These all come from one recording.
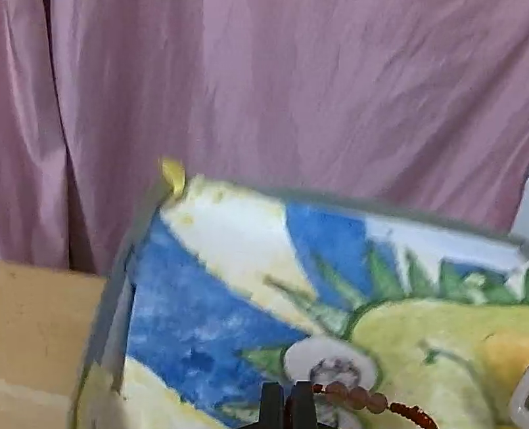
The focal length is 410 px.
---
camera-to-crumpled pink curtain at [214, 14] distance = 64.0 cm
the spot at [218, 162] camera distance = 78.1 cm
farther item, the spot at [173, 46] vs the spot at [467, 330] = the spot at [173, 46]
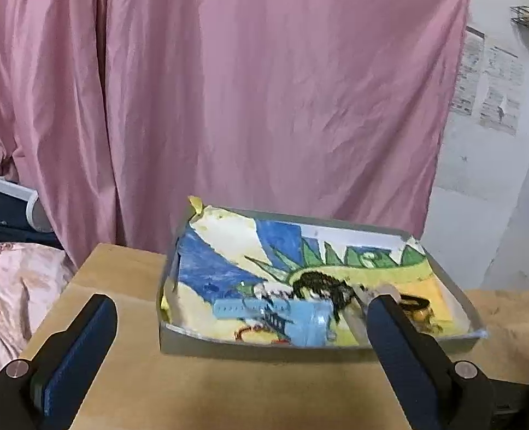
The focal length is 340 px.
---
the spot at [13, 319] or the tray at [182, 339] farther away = the spot at [13, 319]
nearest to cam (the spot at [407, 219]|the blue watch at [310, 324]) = the blue watch at [310, 324]
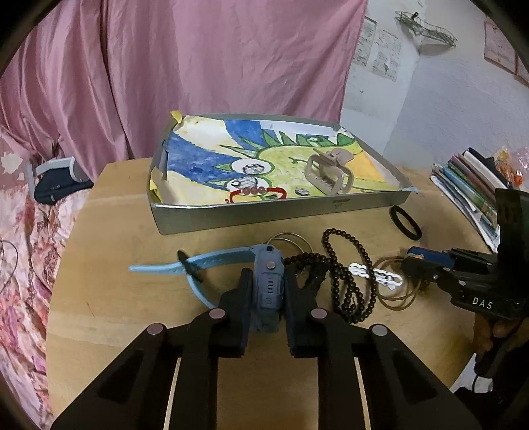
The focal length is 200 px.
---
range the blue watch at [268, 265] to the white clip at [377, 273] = 12.0 cm
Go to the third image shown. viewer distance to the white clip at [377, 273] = 16.9 cm
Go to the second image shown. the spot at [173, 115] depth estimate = 83.3 cm
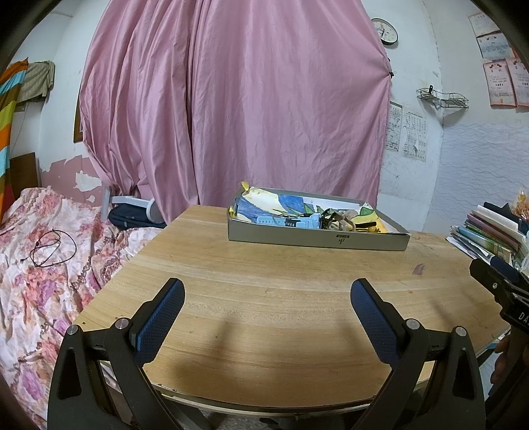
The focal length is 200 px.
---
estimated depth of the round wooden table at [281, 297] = 20.6 cm
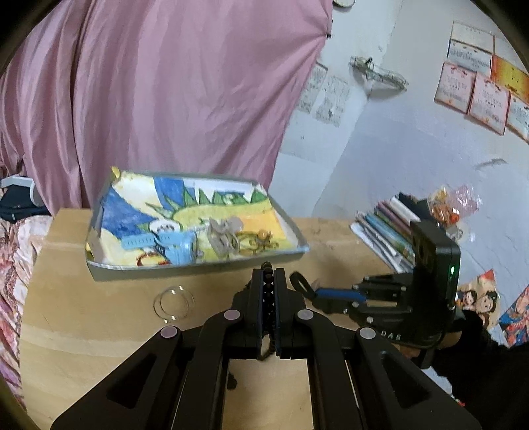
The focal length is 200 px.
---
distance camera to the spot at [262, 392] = 16.4 cm
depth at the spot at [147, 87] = 54.1 cm
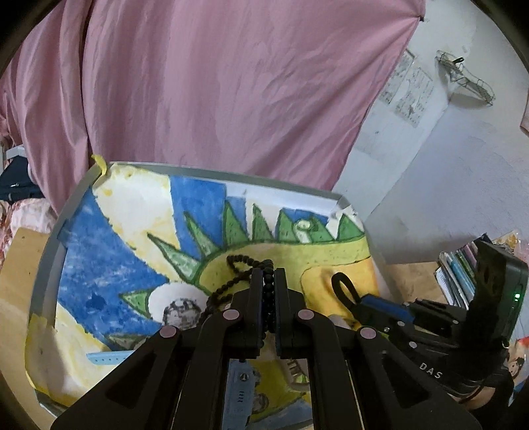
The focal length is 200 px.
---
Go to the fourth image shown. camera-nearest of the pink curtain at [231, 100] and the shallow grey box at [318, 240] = the shallow grey box
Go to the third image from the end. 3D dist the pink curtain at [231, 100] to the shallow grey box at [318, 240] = 82.3 cm
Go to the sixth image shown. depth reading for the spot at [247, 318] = 7.7 cm
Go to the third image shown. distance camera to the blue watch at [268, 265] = 11.6 cm
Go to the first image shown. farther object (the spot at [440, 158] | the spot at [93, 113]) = the spot at [440, 158]
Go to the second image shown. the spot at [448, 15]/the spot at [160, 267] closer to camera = the spot at [160, 267]
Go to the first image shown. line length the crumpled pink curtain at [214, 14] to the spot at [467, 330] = 62.3 cm
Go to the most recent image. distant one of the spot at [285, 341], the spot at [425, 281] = the spot at [425, 281]
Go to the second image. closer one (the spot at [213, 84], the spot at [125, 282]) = the spot at [125, 282]
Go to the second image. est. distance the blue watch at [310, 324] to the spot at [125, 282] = 20.2 cm
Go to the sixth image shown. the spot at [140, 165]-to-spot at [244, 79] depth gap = 27.3 cm
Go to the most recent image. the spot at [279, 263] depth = 21.2 cm
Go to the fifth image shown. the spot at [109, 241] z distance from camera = 23.0 cm
